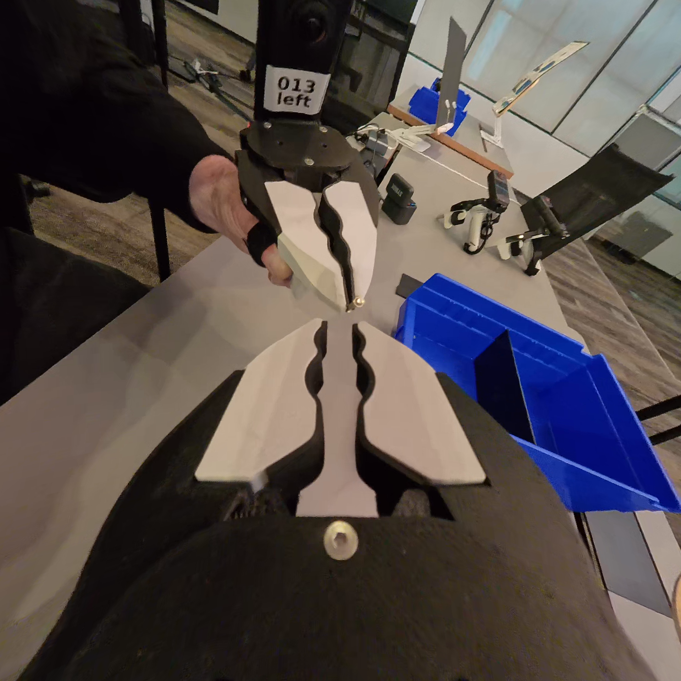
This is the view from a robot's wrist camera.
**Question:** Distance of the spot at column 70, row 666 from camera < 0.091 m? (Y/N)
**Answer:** Y.

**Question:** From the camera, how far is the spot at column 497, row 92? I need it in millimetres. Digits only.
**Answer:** 3759

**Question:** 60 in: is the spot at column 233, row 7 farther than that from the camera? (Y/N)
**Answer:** Y.

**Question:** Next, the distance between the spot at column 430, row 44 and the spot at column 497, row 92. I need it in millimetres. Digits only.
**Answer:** 1065

